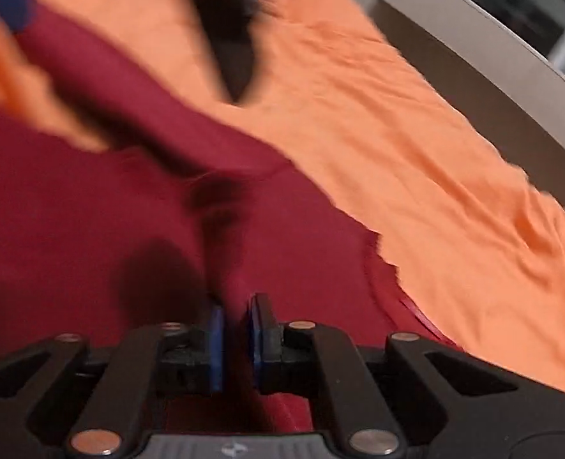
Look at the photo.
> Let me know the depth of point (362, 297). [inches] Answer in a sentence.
From the viewpoint of this photo, point (362, 297) is 12.7 in away.
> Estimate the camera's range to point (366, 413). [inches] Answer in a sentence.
The z-distance from the camera to point (366, 413) is 2.6 in.
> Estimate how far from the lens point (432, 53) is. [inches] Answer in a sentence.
From the viewpoint of this photo, point (432, 53) is 66.8 in away.
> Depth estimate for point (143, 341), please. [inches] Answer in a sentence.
From the viewpoint of this photo, point (143, 341) is 3.6 in away.
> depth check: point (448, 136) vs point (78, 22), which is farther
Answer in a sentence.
Between point (448, 136) and point (78, 22), the more distant from the lens is point (448, 136).
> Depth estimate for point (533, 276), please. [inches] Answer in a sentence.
The scene depth at point (533, 276) is 25.9 in.
